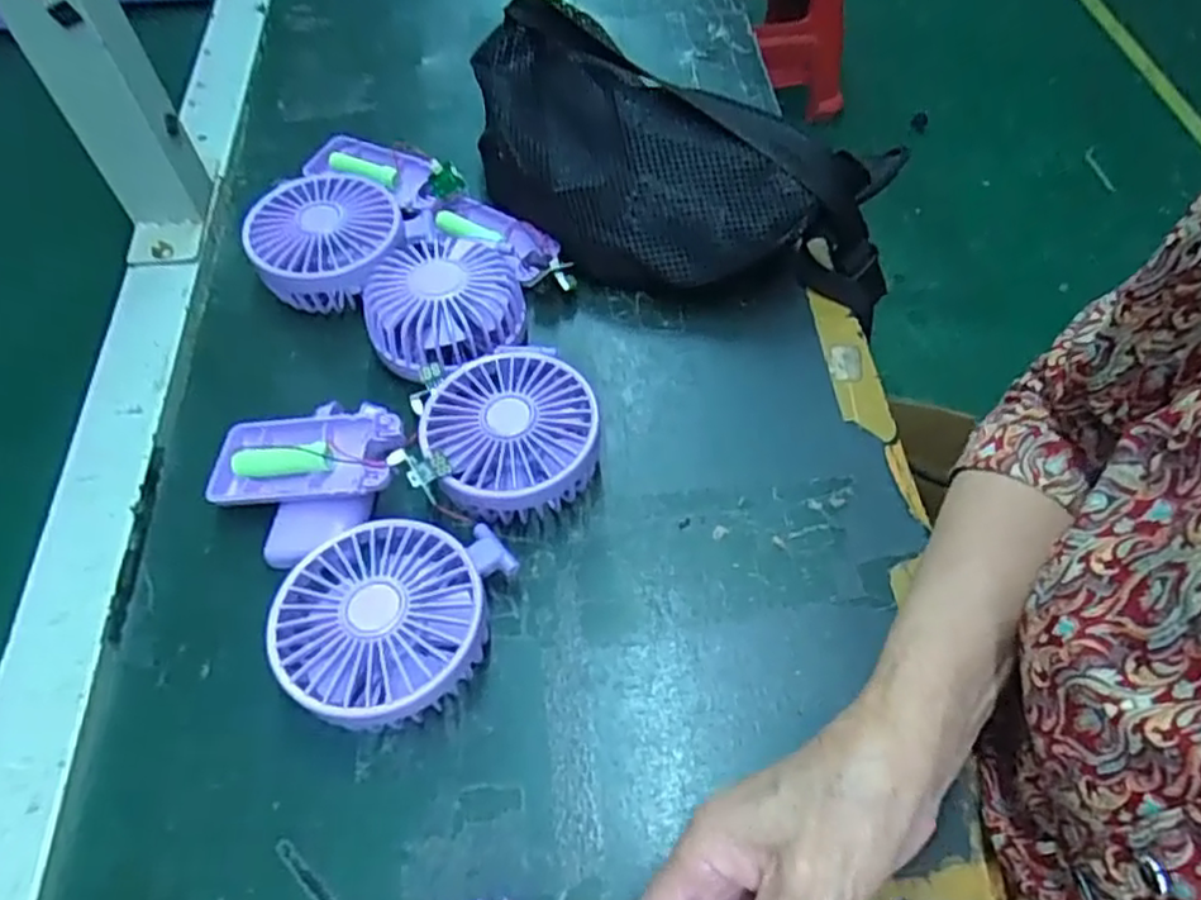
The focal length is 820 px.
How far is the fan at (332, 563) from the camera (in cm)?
37.9
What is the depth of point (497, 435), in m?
0.397
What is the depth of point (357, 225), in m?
0.490
